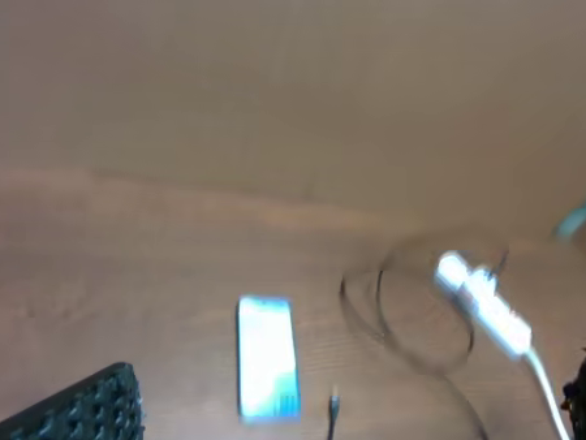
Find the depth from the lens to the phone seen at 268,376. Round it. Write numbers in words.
fifty-three centimetres

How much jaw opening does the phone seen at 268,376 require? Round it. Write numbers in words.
seven centimetres

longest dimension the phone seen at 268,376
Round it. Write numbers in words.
seventeen centimetres

